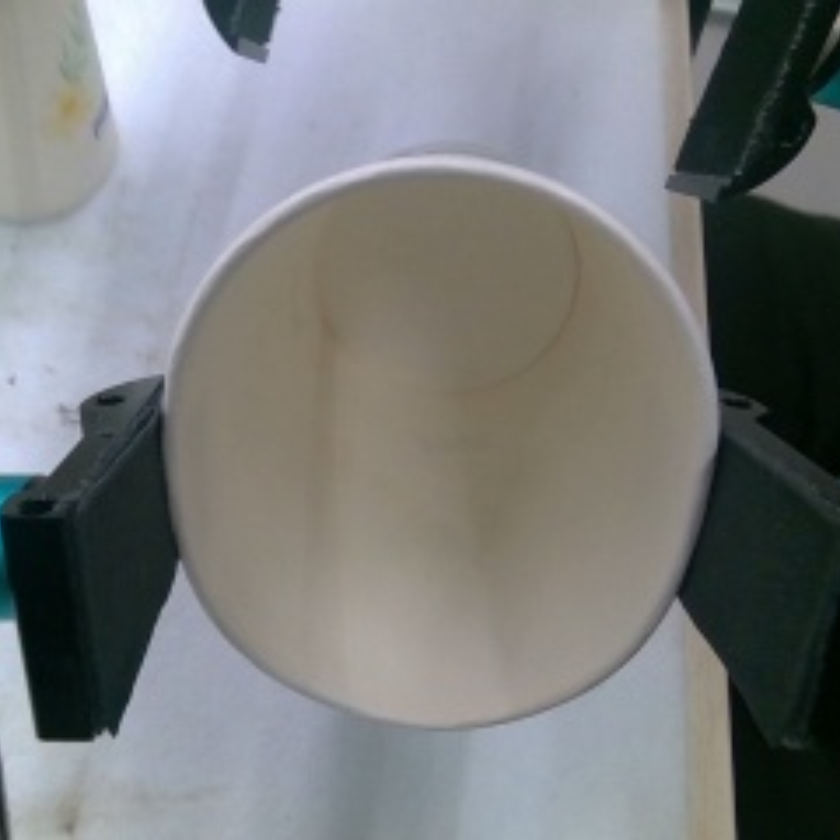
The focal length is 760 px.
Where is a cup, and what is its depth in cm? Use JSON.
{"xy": [442, 435], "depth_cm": 15.0}
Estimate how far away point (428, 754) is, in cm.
17.8
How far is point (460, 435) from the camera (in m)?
0.150
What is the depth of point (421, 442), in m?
0.149
